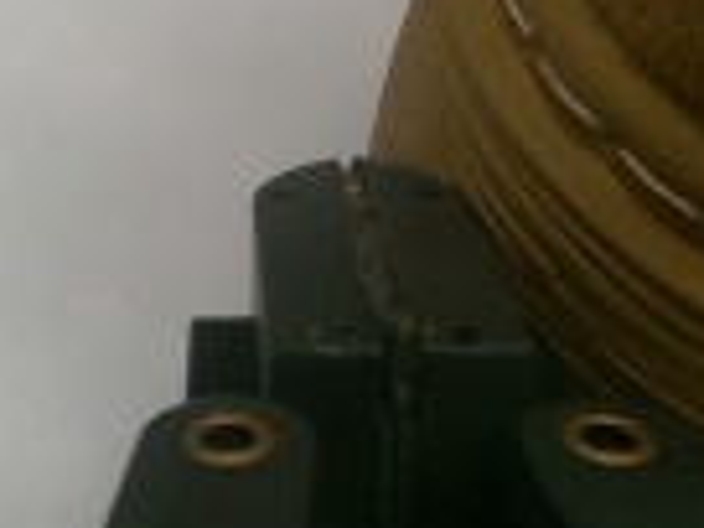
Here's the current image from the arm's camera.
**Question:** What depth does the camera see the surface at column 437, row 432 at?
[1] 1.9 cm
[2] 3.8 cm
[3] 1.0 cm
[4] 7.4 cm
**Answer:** 4

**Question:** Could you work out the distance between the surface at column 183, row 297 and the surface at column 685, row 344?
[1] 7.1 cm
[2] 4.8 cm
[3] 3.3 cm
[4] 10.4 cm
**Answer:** 1

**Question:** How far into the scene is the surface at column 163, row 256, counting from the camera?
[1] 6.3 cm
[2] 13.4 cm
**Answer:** 2

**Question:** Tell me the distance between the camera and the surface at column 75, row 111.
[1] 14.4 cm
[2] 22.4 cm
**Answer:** 1

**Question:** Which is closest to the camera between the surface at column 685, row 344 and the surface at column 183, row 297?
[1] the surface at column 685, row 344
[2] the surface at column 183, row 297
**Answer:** 1

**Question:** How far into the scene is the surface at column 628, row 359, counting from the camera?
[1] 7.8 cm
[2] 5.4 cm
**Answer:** 1

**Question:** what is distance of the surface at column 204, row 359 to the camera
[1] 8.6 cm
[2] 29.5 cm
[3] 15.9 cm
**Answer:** 1

